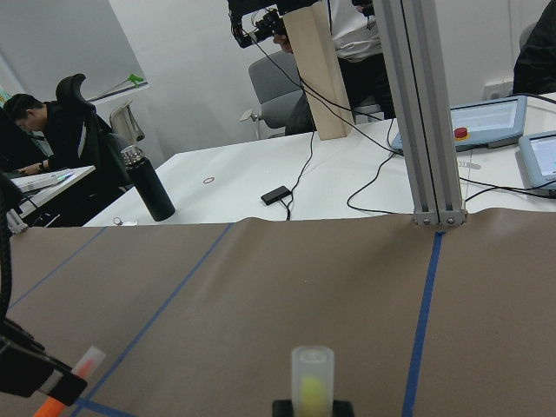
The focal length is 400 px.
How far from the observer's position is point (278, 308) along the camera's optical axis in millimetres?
554

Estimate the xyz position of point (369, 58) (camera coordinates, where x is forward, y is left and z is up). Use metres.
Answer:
(1.502, -0.343, 0.557)

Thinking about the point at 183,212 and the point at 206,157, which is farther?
the point at 206,157

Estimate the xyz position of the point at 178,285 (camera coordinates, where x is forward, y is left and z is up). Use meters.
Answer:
(0.688, 0.171, -0.135)

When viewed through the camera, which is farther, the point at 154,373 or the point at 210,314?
the point at 210,314

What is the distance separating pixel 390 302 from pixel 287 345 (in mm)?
137

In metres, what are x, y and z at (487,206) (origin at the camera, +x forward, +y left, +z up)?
(0.753, -0.394, 0.001)

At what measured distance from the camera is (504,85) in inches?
86.34

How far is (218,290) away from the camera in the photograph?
637 millimetres

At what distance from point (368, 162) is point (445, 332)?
0.685m

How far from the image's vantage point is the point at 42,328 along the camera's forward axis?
0.715 m

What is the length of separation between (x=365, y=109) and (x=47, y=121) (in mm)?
2139

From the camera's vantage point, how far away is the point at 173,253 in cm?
78.8

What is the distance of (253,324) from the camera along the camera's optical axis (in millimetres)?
544

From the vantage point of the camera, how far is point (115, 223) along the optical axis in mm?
1266

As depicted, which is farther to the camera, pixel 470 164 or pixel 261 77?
pixel 261 77

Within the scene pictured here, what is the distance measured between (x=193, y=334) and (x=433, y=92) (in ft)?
1.483

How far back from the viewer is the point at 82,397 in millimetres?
535

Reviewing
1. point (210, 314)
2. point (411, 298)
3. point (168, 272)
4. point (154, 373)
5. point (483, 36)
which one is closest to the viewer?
point (411, 298)

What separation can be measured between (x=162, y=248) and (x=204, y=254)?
12.8cm

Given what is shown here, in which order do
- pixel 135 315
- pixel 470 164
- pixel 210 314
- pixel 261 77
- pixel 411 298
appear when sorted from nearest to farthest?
pixel 411 298 < pixel 210 314 < pixel 135 315 < pixel 470 164 < pixel 261 77

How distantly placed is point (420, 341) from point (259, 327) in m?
0.208

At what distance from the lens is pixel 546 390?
0.351 m
